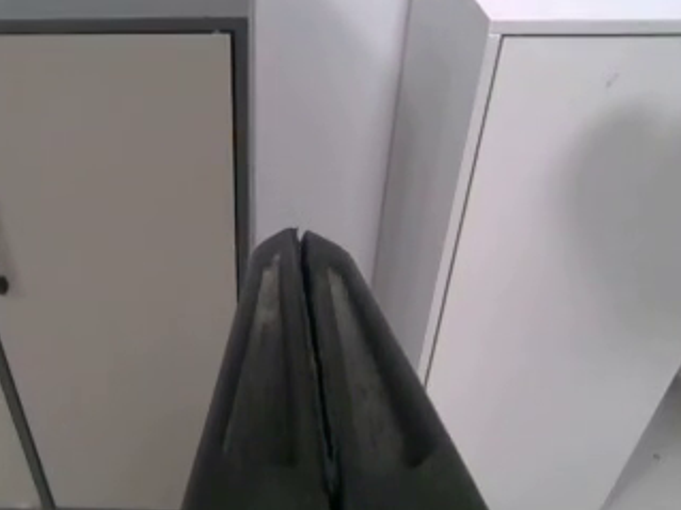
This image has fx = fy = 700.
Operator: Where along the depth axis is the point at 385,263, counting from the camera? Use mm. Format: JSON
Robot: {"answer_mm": 825}
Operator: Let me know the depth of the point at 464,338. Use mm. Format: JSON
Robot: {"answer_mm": 639}
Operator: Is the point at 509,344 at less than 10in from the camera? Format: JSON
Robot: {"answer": false}
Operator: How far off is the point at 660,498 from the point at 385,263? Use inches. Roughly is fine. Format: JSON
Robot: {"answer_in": 18}
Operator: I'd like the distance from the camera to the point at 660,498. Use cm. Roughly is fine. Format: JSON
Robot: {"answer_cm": 92}
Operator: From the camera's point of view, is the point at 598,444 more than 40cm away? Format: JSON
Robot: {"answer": true}
